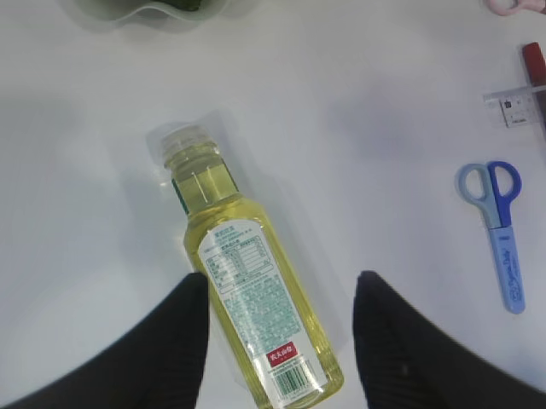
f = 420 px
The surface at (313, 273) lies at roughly 0.330 meters from the camera.
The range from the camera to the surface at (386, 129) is 0.353 meters.
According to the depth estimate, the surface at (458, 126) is 0.357 meters from the camera.
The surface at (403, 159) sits 0.350 meters from the camera.
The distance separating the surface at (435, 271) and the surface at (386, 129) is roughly 0.122 meters.
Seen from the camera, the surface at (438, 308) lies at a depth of 0.333 meters.
